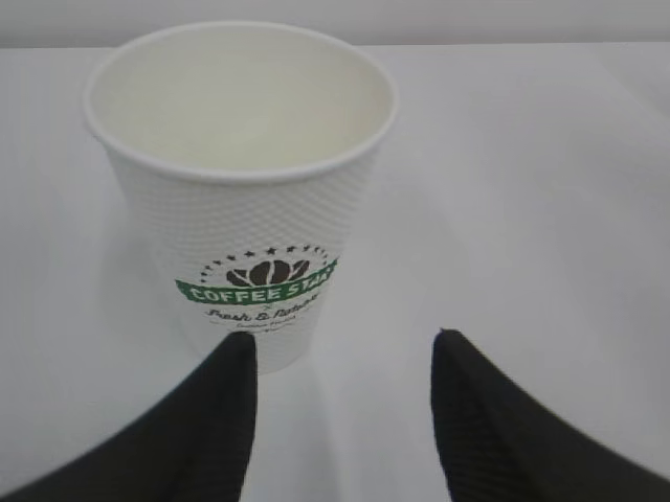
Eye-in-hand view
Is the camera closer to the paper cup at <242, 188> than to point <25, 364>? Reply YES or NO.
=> YES
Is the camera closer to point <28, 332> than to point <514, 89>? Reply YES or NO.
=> YES
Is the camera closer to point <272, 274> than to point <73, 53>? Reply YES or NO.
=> YES
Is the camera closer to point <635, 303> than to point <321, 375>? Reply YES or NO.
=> NO
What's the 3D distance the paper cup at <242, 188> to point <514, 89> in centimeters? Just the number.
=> 37.0
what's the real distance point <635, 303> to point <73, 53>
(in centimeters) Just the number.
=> 43.5
